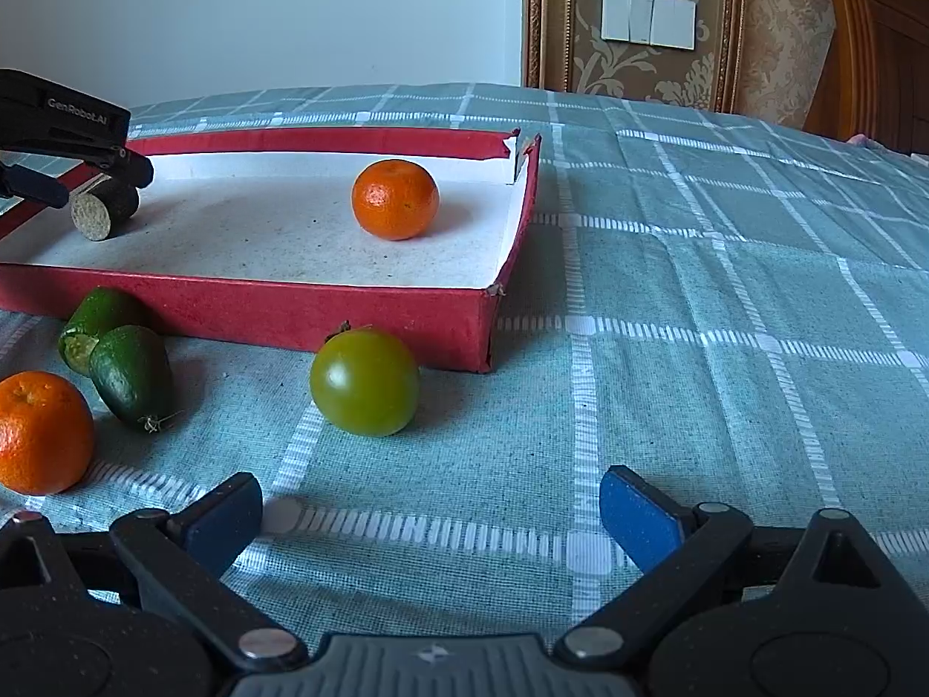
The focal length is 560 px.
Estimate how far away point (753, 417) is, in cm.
18.0
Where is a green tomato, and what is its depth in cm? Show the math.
Pixel: (364, 386)
Endpoints: (310, 381), (418, 381)
Span in the image = 418 - 310 = 108 px
True span ~ 3.4 cm
Distance from the camera = focal length * true span / span in the image = 560 * 3.4 / 108 = 17.6 cm
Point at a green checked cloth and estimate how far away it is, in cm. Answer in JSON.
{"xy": [736, 309], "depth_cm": 23.7}
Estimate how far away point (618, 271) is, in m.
0.26
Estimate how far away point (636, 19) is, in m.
0.75
